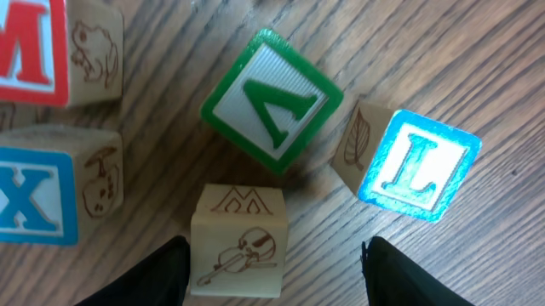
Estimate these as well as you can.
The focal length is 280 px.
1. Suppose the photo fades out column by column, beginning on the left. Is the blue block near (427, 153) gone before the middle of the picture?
No
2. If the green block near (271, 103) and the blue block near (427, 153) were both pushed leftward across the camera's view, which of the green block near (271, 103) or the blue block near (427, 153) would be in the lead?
The green block
